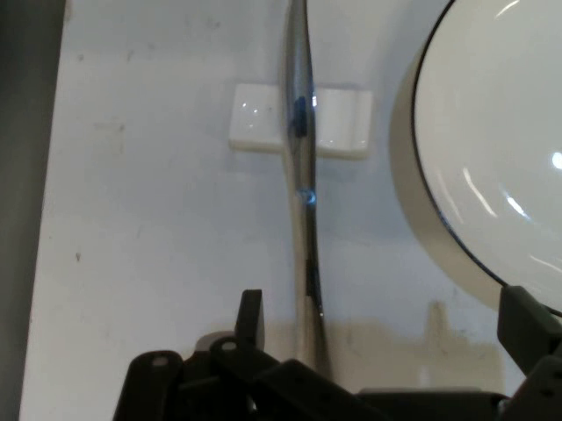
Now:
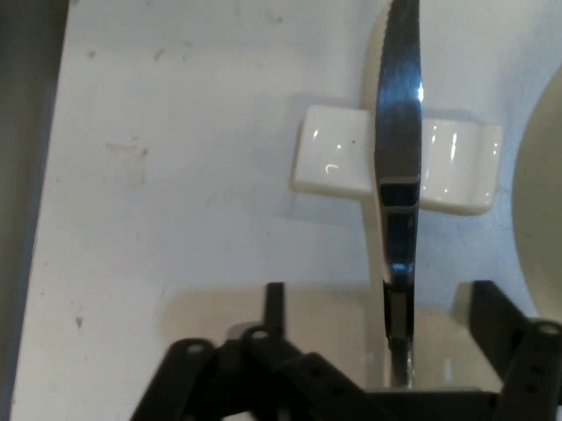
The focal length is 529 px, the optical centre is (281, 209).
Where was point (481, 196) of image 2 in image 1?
[358, 143]
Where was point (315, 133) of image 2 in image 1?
[244, 105]
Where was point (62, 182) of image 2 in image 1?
[62, 155]
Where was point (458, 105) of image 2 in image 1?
[349, 80]
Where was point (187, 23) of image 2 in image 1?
[150, 30]
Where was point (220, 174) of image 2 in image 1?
[178, 142]
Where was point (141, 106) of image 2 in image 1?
[118, 94]
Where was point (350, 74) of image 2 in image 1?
[271, 61]
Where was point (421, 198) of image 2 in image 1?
[318, 148]
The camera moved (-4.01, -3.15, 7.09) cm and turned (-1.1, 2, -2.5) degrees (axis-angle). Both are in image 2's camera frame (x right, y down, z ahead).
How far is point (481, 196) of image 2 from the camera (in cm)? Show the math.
Match in image 1: (358, 143)
Lens distortion: small
Without the rotation = (358, 143) rotated by (1.1, -2, 2.5) degrees = (342, 136)
Disparity in x = 342 − 481 = -139 px
Pixels from centre = 342 − 281 = 61 px
Depth = (focal length × move right − pixels from centre × move ahead) ÷ disparity = (529 × (-4.01) − 61 × 7.09) ÷ (-139) = (-2121.29 − 432.49) ÷ (-139) = -2553.78 ÷ (-139) = 18.4 cm
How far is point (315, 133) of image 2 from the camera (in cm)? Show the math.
Match in image 1: (244, 105)
Lens distortion: small
Without the rotation = (244, 105) rotated by (1.1, -2, 2.5) degrees = (230, 92)
Disparity in x = 230 − 315 = -85 px
Pixels from centre = 230 − 281 = -51 px
Depth = (focal length × move right − pixels from centre × move ahead) ÷ disparity = (529 × (-4.01) − (-51) × 7.09) ÷ (-85) = (-2121.29 − (-361.59)) ÷ (-85) = -1759.7 ÷ (-85) = 20.7 cm
